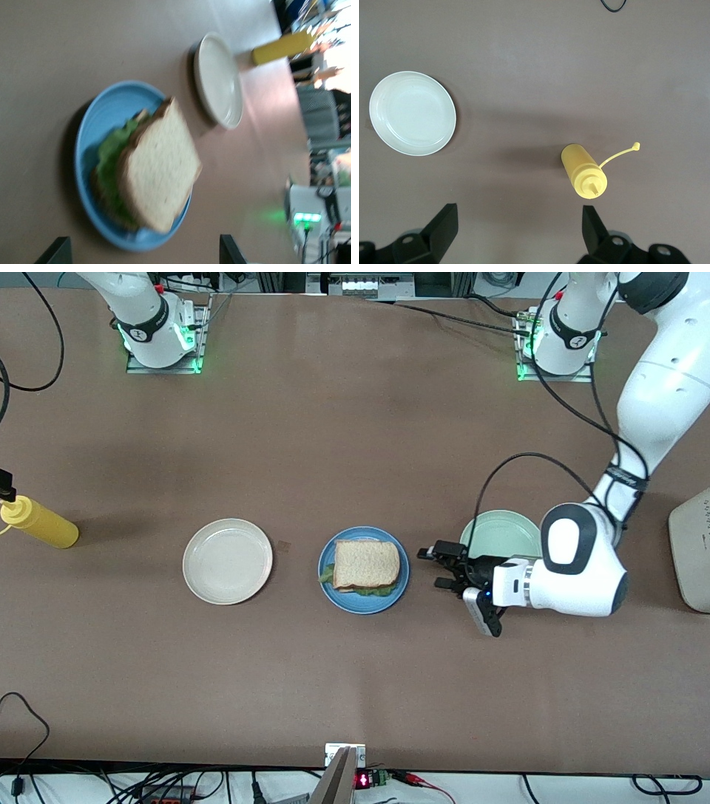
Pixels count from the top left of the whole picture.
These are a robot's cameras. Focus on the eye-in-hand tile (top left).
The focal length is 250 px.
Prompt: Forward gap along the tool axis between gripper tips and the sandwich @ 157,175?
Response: 99 mm

